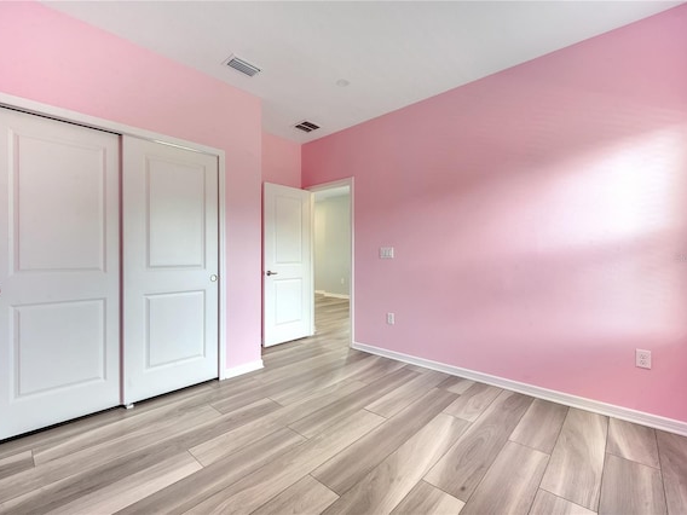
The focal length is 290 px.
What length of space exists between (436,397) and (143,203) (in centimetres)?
275

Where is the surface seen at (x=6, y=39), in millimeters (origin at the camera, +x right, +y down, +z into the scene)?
(-1972, -1277, 1634)

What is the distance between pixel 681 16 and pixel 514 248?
1.68 meters

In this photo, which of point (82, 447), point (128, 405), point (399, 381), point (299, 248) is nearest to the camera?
point (82, 447)

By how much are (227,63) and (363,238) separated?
213 centimetres

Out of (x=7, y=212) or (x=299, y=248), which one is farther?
(x=299, y=248)

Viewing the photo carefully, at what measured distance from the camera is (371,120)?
134 inches

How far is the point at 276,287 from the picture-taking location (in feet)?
12.0

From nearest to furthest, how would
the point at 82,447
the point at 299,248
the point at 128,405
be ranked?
the point at 82,447 → the point at 128,405 → the point at 299,248

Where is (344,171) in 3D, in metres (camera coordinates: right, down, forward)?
(0.00, -1.08, 3.66)

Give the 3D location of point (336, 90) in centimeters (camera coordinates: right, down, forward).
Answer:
(-7, -159, 279)

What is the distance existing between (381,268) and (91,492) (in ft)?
9.07

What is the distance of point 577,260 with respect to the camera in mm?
2252

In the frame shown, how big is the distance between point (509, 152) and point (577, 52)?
2.51ft

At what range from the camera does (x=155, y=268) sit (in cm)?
226

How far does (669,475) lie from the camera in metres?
1.57

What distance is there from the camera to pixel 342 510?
1295 mm

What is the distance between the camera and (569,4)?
1.89 m

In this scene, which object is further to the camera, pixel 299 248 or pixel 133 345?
pixel 299 248

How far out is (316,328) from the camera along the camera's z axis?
4.53 meters

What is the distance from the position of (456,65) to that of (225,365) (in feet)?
10.8

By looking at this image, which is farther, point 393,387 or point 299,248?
point 299,248

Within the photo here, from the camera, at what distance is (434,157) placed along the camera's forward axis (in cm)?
295
